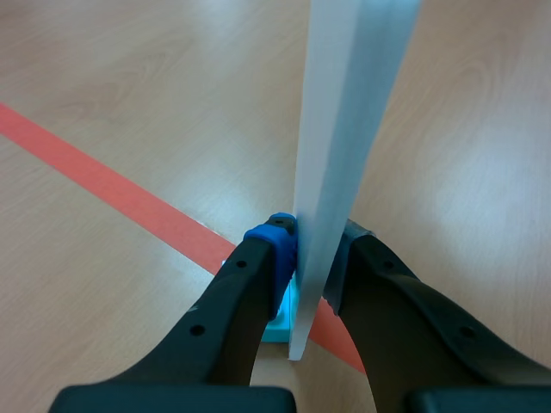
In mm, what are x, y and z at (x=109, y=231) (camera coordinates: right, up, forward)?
(-93, -10, 185)

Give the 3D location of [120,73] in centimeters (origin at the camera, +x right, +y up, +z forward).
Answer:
(-12.6, 11.2, 26.8)

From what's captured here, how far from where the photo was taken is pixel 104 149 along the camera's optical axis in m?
0.221

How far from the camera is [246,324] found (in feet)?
0.273

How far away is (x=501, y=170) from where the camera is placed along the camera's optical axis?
0.674ft

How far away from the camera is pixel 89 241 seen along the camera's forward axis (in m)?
0.182

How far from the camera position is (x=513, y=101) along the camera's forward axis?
0.242 metres

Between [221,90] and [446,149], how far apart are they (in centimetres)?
16.3

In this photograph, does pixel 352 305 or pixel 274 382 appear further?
pixel 274 382

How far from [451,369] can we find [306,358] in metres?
0.096

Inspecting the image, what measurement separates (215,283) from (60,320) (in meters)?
0.120

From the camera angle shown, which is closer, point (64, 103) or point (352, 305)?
point (352, 305)

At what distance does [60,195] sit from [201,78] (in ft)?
0.437

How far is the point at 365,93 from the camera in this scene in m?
0.052

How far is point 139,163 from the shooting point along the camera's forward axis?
213mm

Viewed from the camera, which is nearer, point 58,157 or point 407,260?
point 407,260

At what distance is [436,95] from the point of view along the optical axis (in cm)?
24.7

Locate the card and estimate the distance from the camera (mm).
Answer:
[349,113], 55 mm
